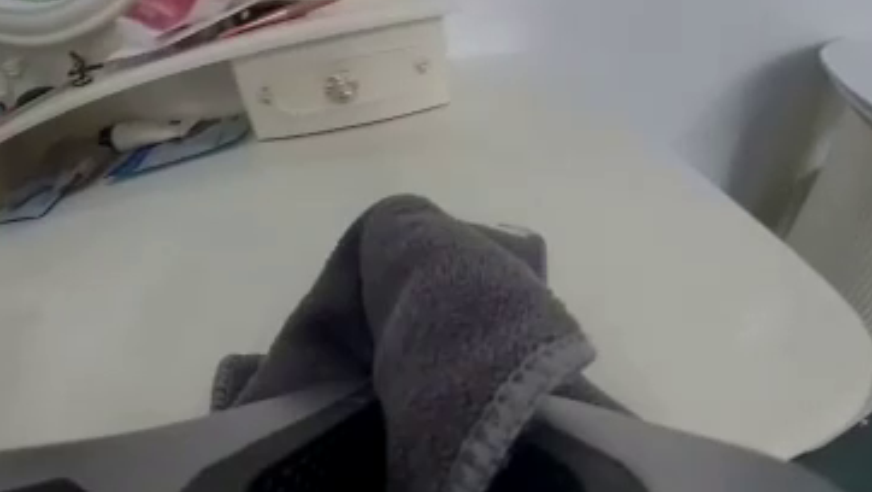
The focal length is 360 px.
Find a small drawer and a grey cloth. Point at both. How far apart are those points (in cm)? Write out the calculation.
Small drawer: pixel (367, 75), depth ≈ 27.3 cm
Grey cloth: pixel (437, 307), depth ≈ 8.4 cm
Offset in the image plane ≈ 13.4 cm
Depth offset = 27.3 - 8.4 = 18.9 cm
Distance = √(offset in the image plane² + depth offset²) = √(13.4² + 18.9²) = 23.2 cm
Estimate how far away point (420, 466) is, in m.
0.07
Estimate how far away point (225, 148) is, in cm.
30.5
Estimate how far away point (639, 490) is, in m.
0.05
